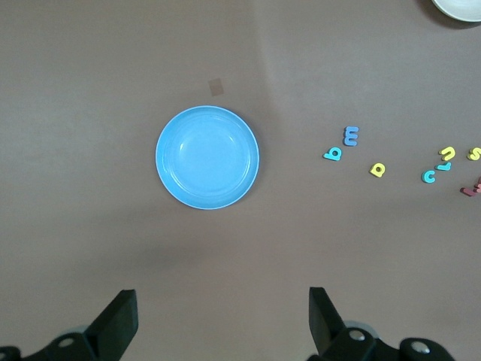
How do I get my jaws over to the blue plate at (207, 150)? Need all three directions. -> Left by 2.3 in, then up by 3.6 in, then forward by 16.4 in.
